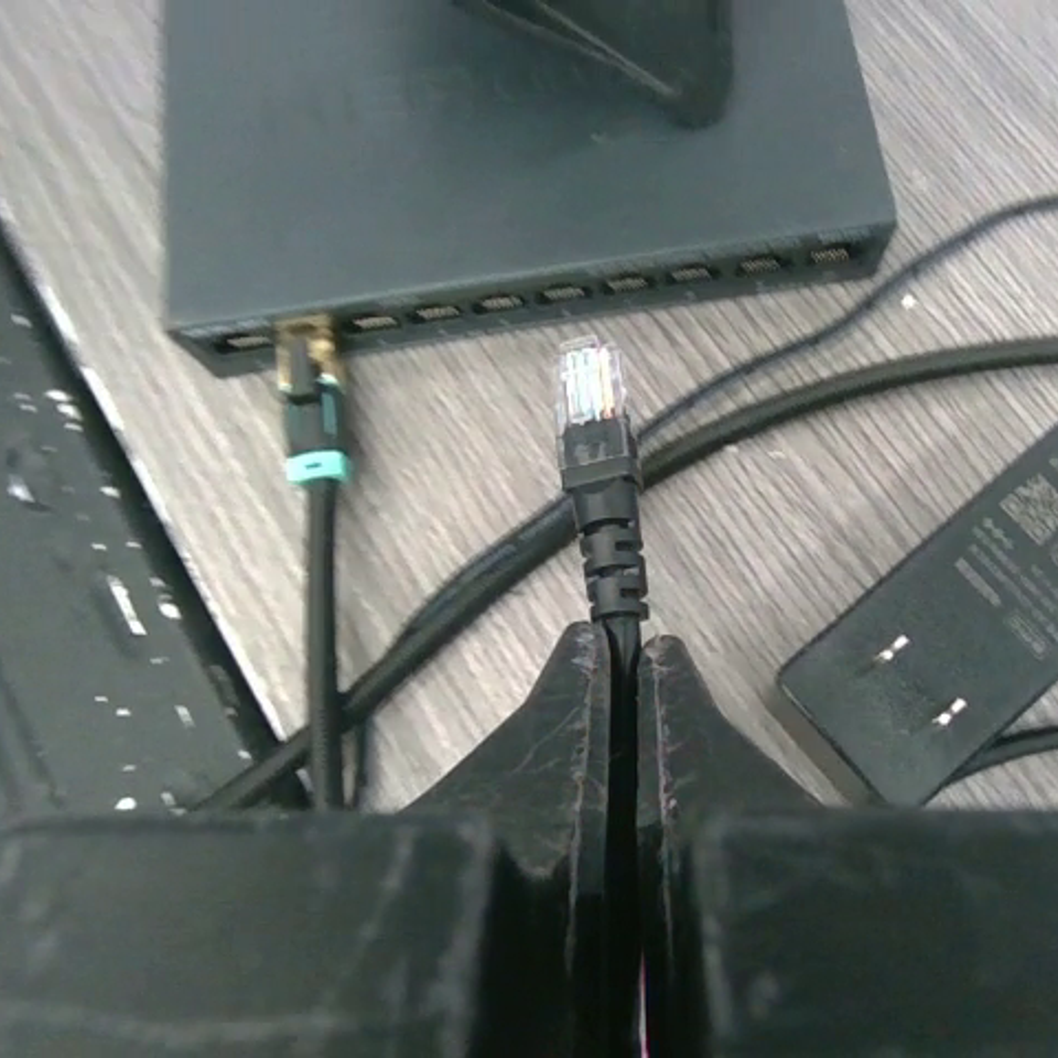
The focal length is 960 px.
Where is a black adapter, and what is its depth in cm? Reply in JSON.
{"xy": [992, 607], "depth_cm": 16.1}
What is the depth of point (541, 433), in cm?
21.8
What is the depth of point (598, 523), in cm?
14.2
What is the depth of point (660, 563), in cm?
20.9
